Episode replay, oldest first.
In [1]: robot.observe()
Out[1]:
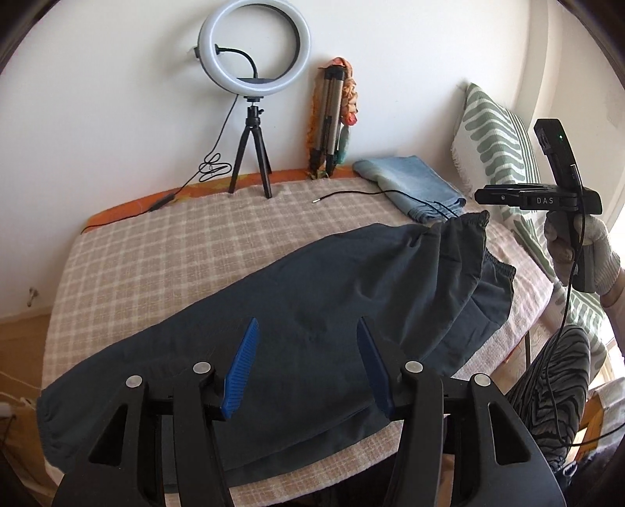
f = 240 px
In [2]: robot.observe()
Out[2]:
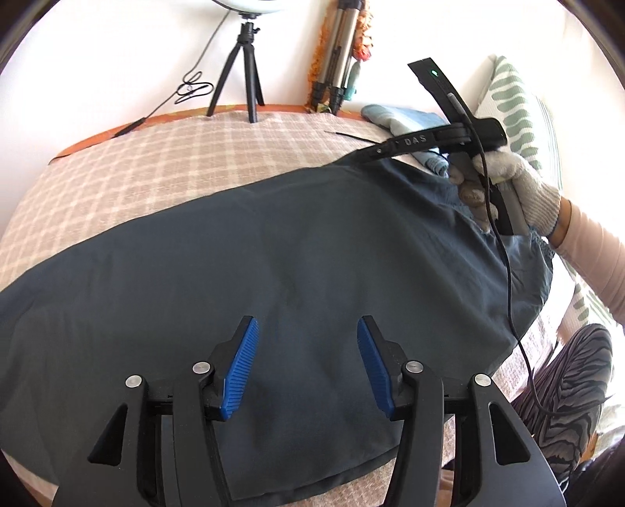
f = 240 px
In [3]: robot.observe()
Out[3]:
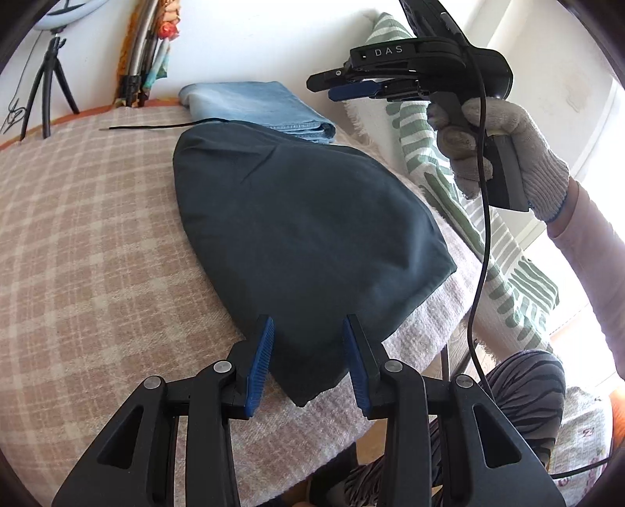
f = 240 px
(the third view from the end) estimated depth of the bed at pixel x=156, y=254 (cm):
36.8
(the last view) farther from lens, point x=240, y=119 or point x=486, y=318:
point x=486, y=318
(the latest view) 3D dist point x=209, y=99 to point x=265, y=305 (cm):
37.1
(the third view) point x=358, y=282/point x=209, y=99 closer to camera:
point x=358, y=282
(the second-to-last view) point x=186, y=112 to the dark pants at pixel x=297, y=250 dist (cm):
41.4
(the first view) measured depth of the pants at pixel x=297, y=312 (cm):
31.0
